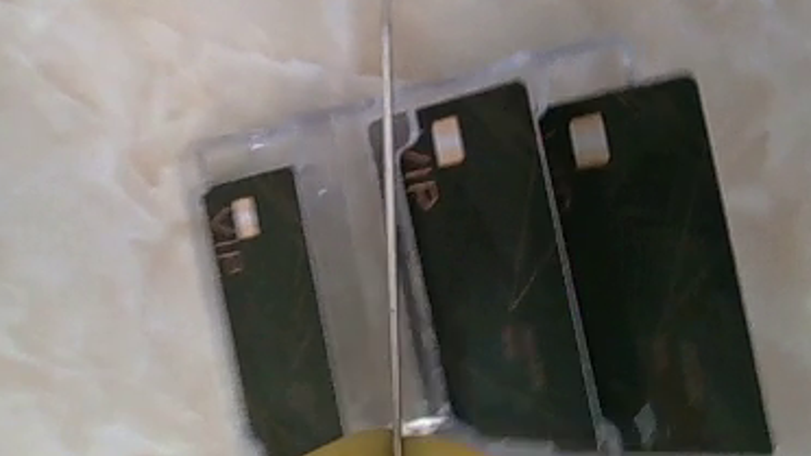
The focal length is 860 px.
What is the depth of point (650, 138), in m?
0.190
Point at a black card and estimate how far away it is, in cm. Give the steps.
Pixel: (631, 166)
Opposite edges: (616, 92), (691, 451)
Size in pixels = sqrt((691 - 616)^2 + (451 - 92)^2) = 367 px
Physical size: about 8.4 cm
Depth = focal length * physical size / size in pixels = 860 * 8.4 / 367 = 19.7 cm
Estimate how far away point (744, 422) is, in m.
0.186
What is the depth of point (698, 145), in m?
0.186
